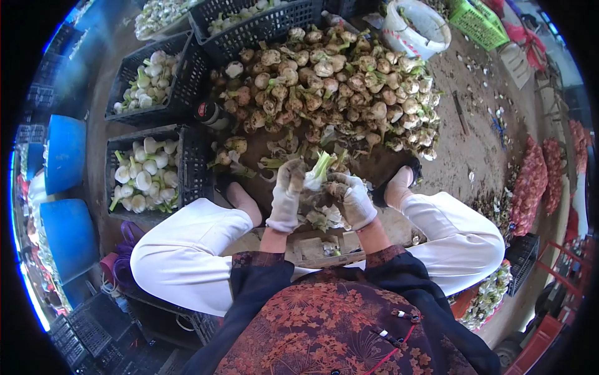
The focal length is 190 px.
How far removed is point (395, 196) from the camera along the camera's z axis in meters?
0.562

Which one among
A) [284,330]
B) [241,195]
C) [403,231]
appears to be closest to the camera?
[284,330]

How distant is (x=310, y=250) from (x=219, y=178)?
430 millimetres

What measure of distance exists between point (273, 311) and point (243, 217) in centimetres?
33.0

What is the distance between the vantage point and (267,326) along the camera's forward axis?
0.219 meters

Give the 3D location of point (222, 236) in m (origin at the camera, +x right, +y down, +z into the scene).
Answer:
(-0.209, 0.110, 0.431)

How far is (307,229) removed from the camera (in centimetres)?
68.4

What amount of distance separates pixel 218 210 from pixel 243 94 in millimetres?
363

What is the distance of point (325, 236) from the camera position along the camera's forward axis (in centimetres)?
68.0

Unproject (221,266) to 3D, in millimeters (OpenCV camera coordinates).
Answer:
(-175, 154, 345)

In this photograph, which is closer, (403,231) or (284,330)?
(284,330)

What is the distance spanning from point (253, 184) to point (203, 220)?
0.881 ft

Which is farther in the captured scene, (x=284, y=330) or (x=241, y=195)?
(x=241, y=195)

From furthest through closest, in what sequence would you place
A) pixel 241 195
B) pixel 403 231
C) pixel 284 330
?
pixel 403 231
pixel 241 195
pixel 284 330

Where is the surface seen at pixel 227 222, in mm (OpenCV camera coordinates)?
(-209, 82, 471)

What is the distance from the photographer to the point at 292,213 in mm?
359

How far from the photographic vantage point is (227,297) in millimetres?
335

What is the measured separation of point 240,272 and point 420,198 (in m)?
0.502

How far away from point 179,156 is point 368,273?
21.52 inches

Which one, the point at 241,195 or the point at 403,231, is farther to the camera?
the point at 403,231

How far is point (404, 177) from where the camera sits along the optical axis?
1.947 ft

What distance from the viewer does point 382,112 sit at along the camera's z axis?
53.5 cm

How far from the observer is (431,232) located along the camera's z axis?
409 millimetres
